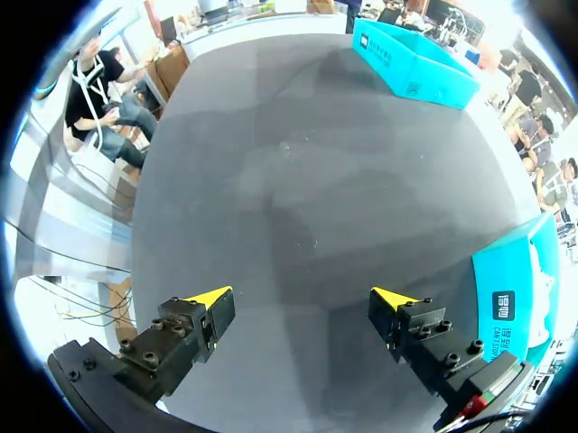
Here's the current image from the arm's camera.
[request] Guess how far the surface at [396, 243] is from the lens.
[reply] Approximately 10.3 inches.
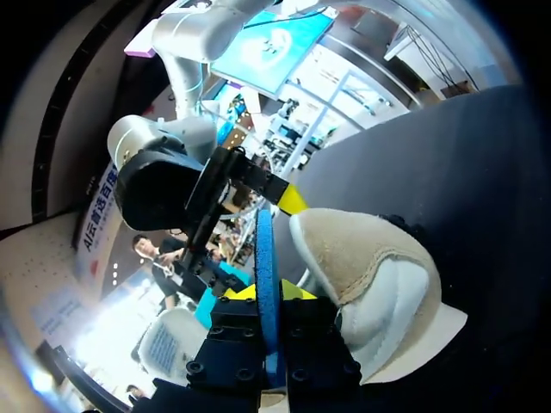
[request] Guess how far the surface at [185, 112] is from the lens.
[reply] Approximately 19.6 inches.
